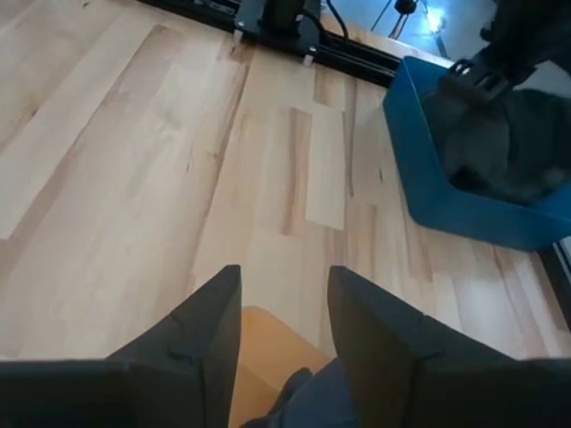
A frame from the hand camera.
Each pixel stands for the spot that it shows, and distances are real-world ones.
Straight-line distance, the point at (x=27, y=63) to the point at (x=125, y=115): 4.7 in.
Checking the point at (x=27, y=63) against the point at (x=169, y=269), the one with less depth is the point at (x=169, y=269).
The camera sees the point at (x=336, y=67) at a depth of 22.8 in.
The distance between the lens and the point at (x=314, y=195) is 16.1 in.
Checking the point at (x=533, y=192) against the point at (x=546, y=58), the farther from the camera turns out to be the point at (x=533, y=192).
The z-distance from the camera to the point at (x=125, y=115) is 15.1 in.
